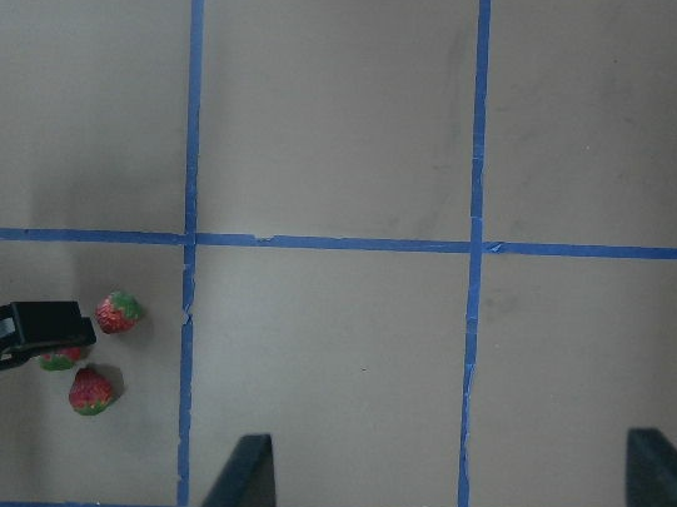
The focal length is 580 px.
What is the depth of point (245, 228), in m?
0.495
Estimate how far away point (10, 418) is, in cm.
49.3
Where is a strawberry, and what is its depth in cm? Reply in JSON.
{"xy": [93, 391], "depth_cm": 47.4}
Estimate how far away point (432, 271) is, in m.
0.500
